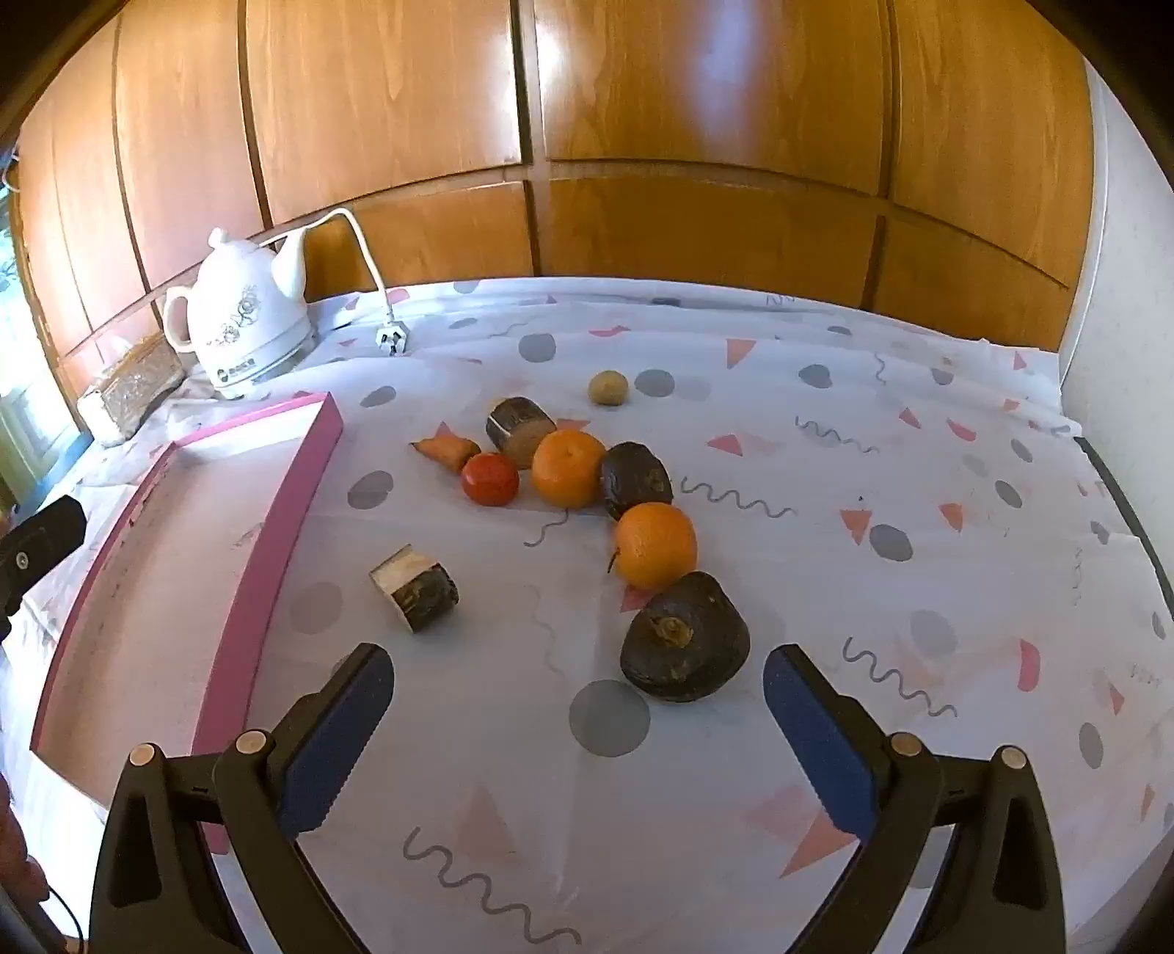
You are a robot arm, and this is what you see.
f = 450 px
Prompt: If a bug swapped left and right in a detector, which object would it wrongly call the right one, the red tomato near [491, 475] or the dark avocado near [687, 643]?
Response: the red tomato

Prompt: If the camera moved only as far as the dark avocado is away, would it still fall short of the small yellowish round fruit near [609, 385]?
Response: yes

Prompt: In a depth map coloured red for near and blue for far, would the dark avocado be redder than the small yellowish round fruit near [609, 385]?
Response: yes

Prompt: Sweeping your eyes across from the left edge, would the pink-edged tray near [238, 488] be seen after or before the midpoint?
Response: before

